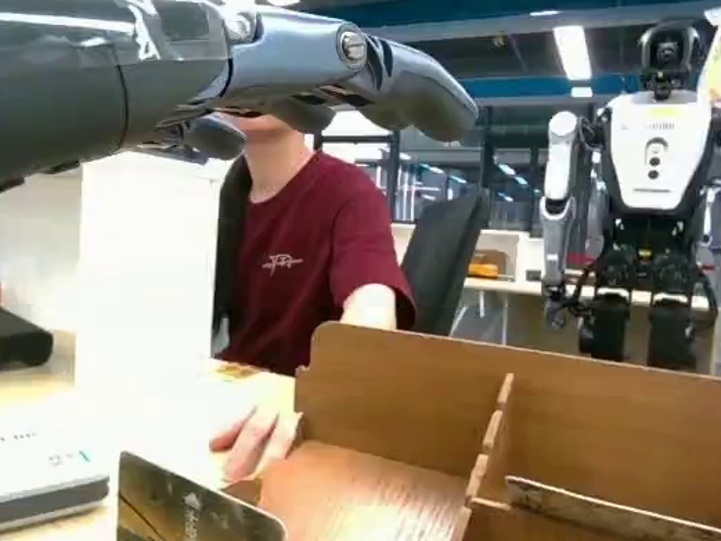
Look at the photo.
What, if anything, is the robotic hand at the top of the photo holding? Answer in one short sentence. It doesn't appear to be holding anything.
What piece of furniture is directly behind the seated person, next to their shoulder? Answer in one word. Chair
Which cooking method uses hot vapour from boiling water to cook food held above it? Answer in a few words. Steaming
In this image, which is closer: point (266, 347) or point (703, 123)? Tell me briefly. Point (266, 347).
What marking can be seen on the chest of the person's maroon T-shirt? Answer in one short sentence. There is a small white logo in a script-like style on the chest.
